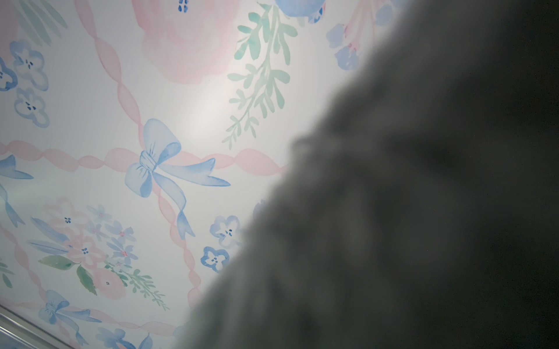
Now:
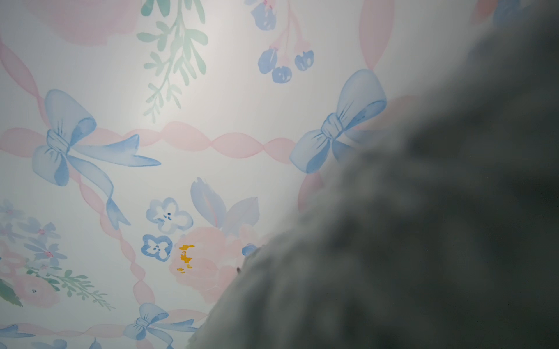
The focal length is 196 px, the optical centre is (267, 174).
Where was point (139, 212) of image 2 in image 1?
[204, 225]
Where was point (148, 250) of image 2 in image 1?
[206, 261]
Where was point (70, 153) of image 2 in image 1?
[156, 170]
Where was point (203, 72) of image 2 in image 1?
[281, 107]
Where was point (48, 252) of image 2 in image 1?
[124, 252]
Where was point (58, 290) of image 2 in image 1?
[126, 285]
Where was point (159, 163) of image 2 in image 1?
[229, 184]
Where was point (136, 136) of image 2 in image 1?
[213, 160]
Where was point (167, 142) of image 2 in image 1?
[239, 166]
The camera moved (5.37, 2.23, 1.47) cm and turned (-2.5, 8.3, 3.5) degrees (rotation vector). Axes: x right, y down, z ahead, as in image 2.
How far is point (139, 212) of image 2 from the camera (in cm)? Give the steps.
In image 1: (204, 225)
Lens distortion: small
Without the rotation = (204, 225) rotated by (2.5, -8.3, -3.5) degrees = (175, 223)
Shift in x = 175 - 139 = 36 px
Pixels from centre = 175 - 267 = -92 px
Depth = (focal length * move right - pixels from centre * move ahead) / shift = (196 * 5.37 - (-92) * 1.47) / 36 = (1052.52 - (-135.24)) / 36 = 1187.76 / 36 = 33.0 cm
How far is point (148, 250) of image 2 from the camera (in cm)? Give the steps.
In image 1: (206, 261)
Lens distortion: small, but non-square pixels can throw off triangulation
Estimated depth ≈ 36.3 cm
